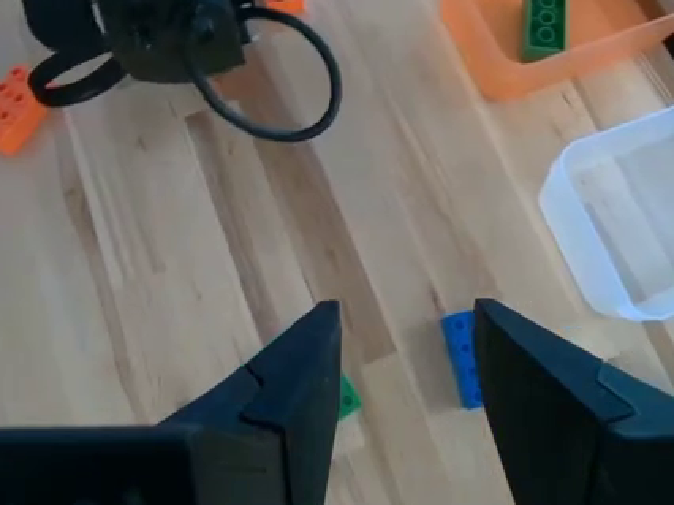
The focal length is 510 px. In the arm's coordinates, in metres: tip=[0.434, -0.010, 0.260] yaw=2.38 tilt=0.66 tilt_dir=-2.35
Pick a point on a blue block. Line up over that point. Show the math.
Blue block: at (458, 323)
Where the gripper would land: (374, 367)
Offset right in the picture ≈ 0.058 m
Offset up in the picture ≈ 0.029 m
Picture right, in the arm's axes = (cos(yaw), sin(yaw)) = (cos(2.38), sin(2.38)) = (-0.724, 0.690)
Picture up, in the arm's axes = (-sin(yaw), cos(yaw)) = (-0.690, -0.724)
Move = offset right × picture right + offset up × picture up = 0.058 × (-0.724, 0.690) + 0.029 × (-0.690, -0.724) = (-0.062, 0.019) m
Target = tip + move = (0.434, -0.010) + (-0.062, 0.019) = (0.372, 0.009) m
Length of the move = √((-0.062)² + 0.019²) = 0.065 m
Already lined up (within 0.02 m)? 0.065 ≥ 0.02, so no
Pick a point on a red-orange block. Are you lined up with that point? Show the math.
Red-orange block: at (3, 122)
Where the gripper would land: (374, 367)
Offset right in the picture ≈ -0.273 m
Offset up in the picture ≈ 0.170 m
Picture right, in the arm's axes = (cos(yaw), sin(yaw)) = (cos(2.38), sin(2.38)) = (-0.724, 0.690)
Picture up, in the arm's axes = (-sin(yaw), cos(yaw)) = (-0.690, -0.724)
Move = offset right × picture right + offset up × picture up = -0.273 × (-0.724, 0.690) + 0.170 × (-0.690, -0.724) = (0.080, -0.311) m
Target = tip + move = (0.434, -0.010) + (0.080, -0.311) = (0.514, -0.321) m
Length of the move = √(0.080² + (-0.311)²) = 0.321 m
Lined up (within 0.02 m)? 0.321 ≥ 0.02, so no
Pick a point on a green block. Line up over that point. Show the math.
Green block: at (546, 22)
Where the gripper would land: (374, 367)
Offset right in the picture ≈ 0.145 m
Offset up in the picture ≈ 0.279 m
Picture right, in the arm's axes = (cos(yaw), sin(yaw)) = (cos(2.38), sin(2.38)) = (-0.724, 0.690)
Picture up, in the arm's axes = (-sin(yaw), cos(yaw)) = (-0.690, -0.724)
Move = offset right × picture right + offset up × picture up = 0.145 × (-0.724, 0.690) + 0.279 × (-0.690, -0.724) = (-0.297, -0.102) m
Target = tip + move = (0.434, -0.010) + (-0.297, -0.102) = (0.137, -0.112) m
Length of the move = √((-0.297)² + (-0.102)²) = 0.314 m
Already lined up (within 0.02 m)? 0.314 ≥ 0.02, so no
